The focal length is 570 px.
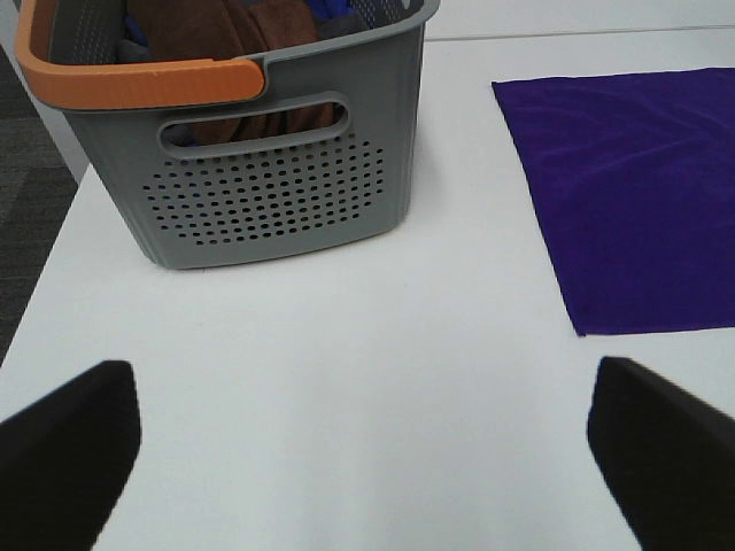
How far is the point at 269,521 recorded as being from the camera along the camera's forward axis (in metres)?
0.32

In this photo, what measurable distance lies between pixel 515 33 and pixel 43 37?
20.11 inches

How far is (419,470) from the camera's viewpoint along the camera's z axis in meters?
0.34

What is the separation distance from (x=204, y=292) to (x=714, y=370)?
0.36 meters

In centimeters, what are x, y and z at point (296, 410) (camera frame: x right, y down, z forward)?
(-4.4, 10.3, 36.7)

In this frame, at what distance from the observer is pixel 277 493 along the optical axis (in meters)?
0.33

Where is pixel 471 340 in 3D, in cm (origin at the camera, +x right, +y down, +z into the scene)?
(7.4, 6.3, 39.7)

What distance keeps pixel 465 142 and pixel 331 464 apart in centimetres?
32.9

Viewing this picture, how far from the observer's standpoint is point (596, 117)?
56.0 cm

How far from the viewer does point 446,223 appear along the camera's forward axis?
18.64 inches

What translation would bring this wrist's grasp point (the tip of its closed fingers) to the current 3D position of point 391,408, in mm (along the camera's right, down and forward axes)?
(17, 70, 245)

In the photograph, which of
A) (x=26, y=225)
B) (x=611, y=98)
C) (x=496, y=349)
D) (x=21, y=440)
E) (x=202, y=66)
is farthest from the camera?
(x=26, y=225)

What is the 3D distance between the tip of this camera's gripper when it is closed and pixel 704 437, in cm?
6.2

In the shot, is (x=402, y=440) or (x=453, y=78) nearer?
(x=402, y=440)

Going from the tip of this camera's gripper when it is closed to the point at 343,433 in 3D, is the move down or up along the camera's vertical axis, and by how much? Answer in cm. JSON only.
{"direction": "down", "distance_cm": 8.3}

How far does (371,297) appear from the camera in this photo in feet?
1.39

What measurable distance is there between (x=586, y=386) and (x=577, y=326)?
0.05 metres

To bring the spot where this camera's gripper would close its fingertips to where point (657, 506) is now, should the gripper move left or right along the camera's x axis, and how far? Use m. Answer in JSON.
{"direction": "right", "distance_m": 0.050}

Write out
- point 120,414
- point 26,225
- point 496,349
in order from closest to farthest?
point 120,414, point 496,349, point 26,225

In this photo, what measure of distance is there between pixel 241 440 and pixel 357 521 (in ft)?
0.29

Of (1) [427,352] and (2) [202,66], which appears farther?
(1) [427,352]

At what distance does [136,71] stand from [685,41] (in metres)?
0.61

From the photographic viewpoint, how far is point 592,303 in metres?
0.41

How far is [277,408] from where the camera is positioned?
0.37 m

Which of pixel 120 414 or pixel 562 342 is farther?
pixel 562 342

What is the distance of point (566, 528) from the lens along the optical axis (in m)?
0.32

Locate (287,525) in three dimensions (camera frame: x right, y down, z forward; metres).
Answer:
(-0.044, 0.155, 0.322)
